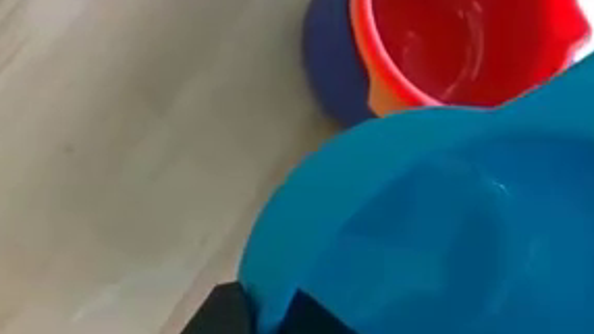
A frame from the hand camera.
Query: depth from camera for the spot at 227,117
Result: 0.257 m from the camera.
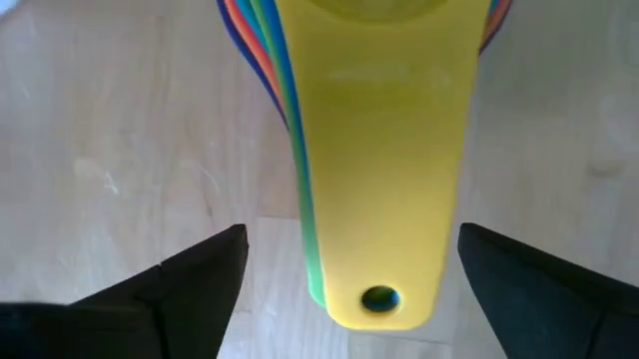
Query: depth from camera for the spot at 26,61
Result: 0.152 m from the camera.
